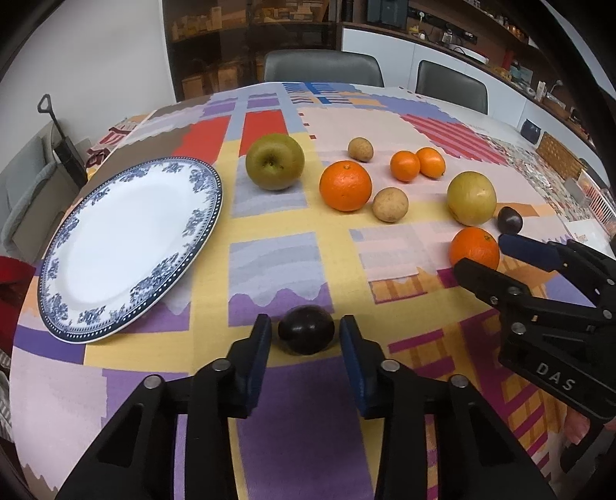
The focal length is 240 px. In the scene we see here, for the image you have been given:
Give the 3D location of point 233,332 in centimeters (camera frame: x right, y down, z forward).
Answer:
(-4.0, 3.9, 12.4)

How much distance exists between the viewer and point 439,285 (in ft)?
0.466

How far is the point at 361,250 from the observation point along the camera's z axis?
0.158 m

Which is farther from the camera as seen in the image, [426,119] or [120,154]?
[426,119]

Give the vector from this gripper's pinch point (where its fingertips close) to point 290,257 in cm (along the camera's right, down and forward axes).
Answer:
(-1.0, -3.8, 2.4)

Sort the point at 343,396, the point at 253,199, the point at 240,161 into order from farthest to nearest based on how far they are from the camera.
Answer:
the point at 240,161, the point at 253,199, the point at 343,396

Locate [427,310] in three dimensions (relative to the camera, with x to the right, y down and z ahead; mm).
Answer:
(76, 31, 132)

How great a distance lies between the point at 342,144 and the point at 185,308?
24.0cm

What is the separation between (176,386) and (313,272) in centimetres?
10.2

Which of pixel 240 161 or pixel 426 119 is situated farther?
pixel 426 119

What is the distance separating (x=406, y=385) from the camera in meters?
0.065

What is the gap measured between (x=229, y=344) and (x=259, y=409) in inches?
1.54

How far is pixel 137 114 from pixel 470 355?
6.074 feet

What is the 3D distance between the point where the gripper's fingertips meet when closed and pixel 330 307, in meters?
0.017

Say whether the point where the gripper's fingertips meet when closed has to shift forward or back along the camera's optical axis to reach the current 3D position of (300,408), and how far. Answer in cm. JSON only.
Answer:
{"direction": "back", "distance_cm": 3.0}

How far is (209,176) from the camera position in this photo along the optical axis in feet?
0.630

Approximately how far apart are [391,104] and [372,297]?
0.473 meters

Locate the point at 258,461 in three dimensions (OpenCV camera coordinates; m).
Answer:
(-0.023, 0.097, 0.083)

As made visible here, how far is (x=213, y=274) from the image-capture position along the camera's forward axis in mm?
145

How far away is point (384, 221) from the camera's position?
17.2cm

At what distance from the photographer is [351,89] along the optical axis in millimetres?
477

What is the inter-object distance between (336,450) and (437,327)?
9.1cm

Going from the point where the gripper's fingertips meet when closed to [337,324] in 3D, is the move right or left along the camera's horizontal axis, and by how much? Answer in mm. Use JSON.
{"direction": "right", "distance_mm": 18}

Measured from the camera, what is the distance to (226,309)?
0.132 m

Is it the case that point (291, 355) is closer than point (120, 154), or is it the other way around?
point (291, 355)

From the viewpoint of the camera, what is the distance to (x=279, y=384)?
10.8 centimetres

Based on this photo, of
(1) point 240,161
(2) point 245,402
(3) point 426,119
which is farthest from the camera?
(3) point 426,119
